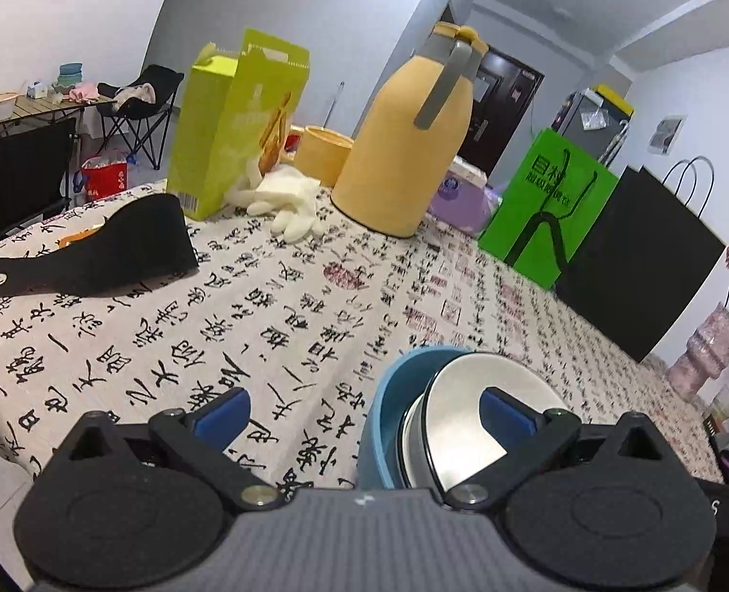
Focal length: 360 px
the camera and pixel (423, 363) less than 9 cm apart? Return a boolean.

false

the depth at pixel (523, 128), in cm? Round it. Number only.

417

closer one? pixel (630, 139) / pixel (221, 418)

pixel (221, 418)

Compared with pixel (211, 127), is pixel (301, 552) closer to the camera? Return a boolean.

true

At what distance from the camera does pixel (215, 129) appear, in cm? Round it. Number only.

29

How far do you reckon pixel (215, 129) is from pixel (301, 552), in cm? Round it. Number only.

34

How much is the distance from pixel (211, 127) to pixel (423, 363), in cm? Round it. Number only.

28

